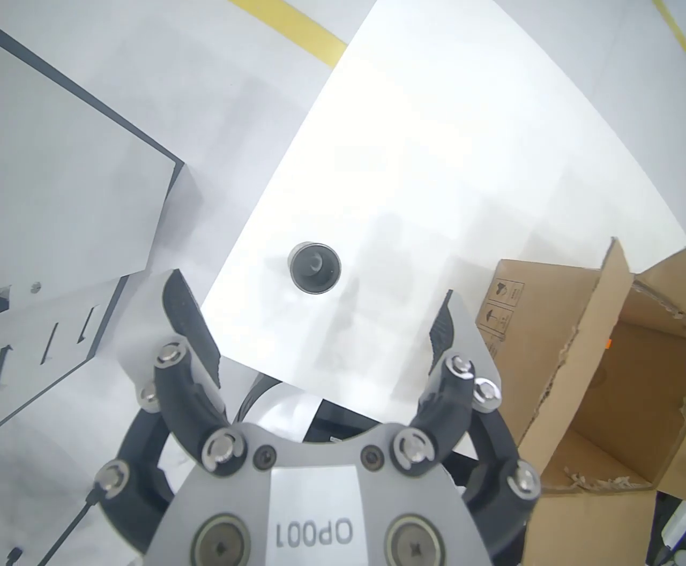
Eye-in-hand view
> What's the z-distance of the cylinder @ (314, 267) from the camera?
10.1 inches.
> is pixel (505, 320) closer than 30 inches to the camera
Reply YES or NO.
YES.
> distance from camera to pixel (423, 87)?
12.3 inches.
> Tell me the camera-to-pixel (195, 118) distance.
31.3 inches.
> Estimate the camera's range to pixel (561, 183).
14.6 inches.
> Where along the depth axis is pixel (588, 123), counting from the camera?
14.3 inches.
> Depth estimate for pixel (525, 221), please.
14.6 inches.
